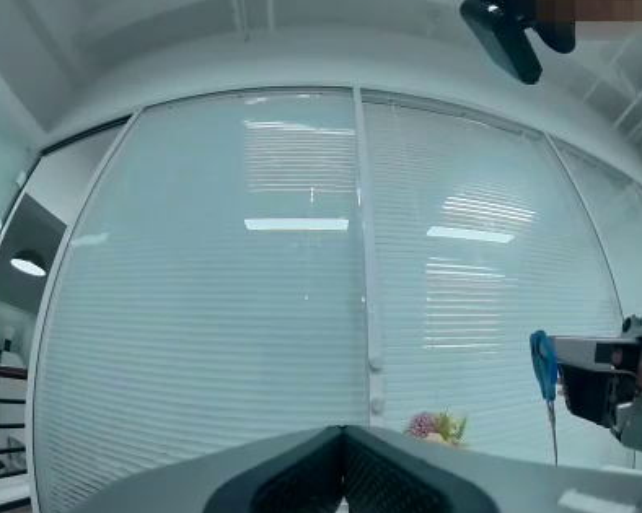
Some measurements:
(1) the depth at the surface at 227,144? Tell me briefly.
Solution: 92.5 centimeters from the camera.
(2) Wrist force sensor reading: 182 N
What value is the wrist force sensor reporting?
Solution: The wrist force sensor is reporting 182 N.
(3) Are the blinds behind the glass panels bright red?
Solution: No, they're pale.
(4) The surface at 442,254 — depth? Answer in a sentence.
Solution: I'd say 68.8 centimeters.
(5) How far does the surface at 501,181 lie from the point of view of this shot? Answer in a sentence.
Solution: The depth is 86.3 centimeters.
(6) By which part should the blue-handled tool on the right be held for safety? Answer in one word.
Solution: Handle
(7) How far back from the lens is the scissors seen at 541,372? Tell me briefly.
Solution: About 18.2 centimeters from the camera.
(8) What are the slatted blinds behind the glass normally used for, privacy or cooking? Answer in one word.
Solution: Privacy
